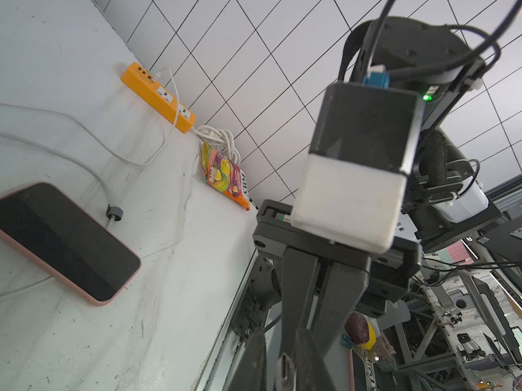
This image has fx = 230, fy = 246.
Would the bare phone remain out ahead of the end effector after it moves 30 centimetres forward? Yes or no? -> no
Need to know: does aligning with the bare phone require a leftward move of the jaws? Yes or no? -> yes
